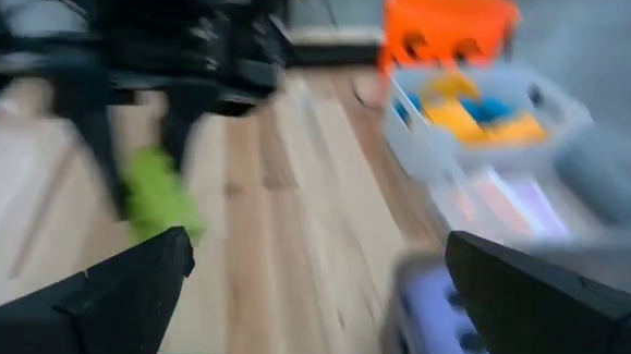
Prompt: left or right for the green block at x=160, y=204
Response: Horizontally, the green block at x=160, y=204 is offset from the gripper to the left.

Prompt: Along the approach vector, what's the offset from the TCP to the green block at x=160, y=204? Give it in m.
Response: Only counting the approach direction, the green block at x=160, y=204 is forward of the fingertip plane by 0.059 metres.

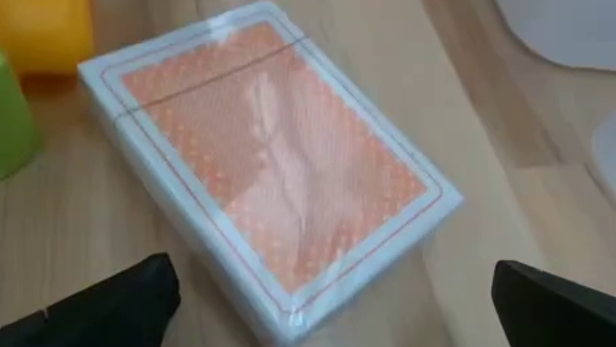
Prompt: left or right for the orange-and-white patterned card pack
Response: Horizontally, the orange-and-white patterned card pack is offset from the gripper to the left.

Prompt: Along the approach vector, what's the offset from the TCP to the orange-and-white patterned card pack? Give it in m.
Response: Only counting the approach direction, the orange-and-white patterned card pack is forward of the fingertip plane by 0.010 metres.

